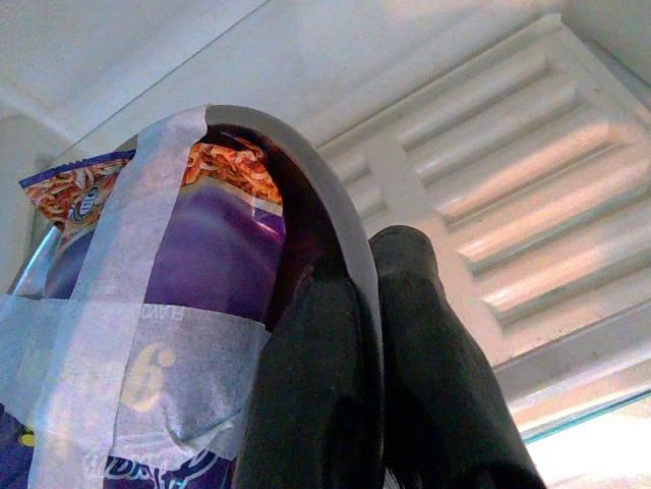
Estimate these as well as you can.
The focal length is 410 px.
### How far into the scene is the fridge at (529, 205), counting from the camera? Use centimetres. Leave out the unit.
23.4

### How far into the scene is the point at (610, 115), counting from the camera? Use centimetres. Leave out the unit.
23.2

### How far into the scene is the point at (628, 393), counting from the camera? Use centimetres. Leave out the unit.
18.9

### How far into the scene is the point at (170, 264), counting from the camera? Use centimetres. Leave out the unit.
10.3

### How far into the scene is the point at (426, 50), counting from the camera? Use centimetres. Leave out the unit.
27.4

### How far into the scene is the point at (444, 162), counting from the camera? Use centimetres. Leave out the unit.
26.6

